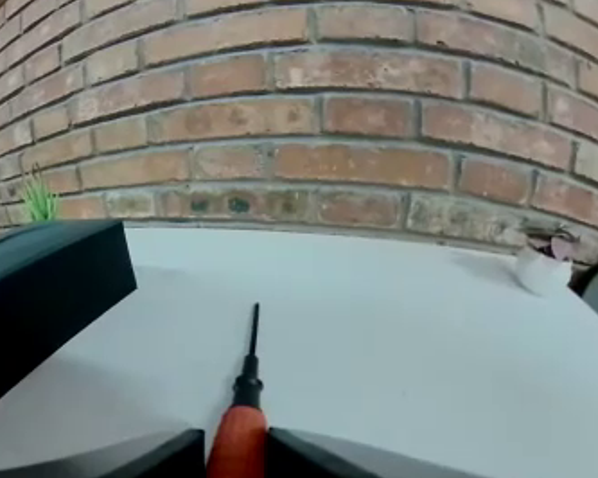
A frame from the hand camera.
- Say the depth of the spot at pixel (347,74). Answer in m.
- 0.323 metres.
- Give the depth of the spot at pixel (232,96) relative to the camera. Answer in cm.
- 34.0 centimetres.
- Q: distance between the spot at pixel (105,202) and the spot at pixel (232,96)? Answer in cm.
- 28.3 centimetres.
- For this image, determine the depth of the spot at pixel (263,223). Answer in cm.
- 39.0 centimetres.
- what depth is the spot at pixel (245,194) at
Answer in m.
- 0.380 metres.
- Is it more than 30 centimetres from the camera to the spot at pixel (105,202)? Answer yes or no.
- Yes.
